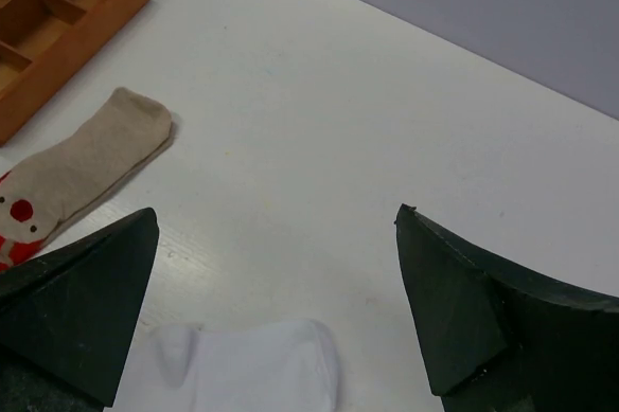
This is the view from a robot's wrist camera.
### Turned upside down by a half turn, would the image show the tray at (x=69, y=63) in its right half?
yes

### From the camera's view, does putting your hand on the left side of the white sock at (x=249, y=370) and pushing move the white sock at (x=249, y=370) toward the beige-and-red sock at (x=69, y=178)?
no

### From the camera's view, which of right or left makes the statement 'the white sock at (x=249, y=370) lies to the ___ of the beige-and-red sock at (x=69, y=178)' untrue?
left

